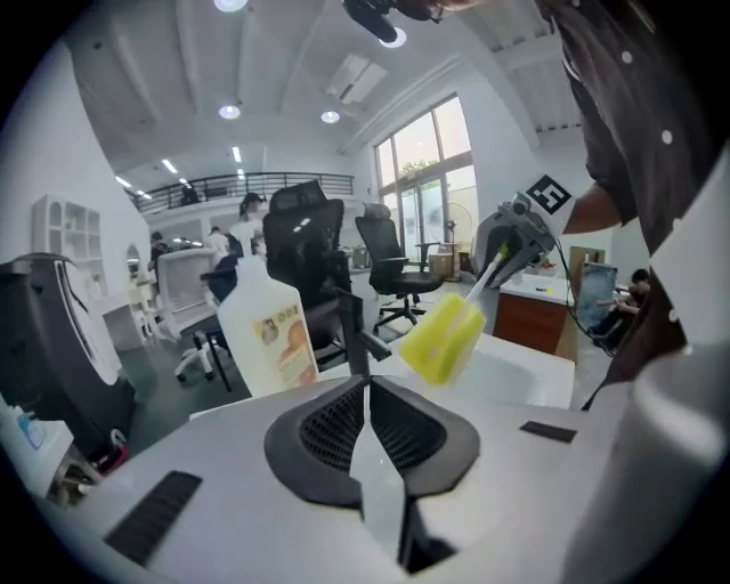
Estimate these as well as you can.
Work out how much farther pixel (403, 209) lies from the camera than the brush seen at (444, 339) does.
About 5.03m

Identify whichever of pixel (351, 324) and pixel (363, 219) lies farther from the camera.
Pixel (363, 219)

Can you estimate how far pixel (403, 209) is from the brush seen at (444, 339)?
About 5.79m

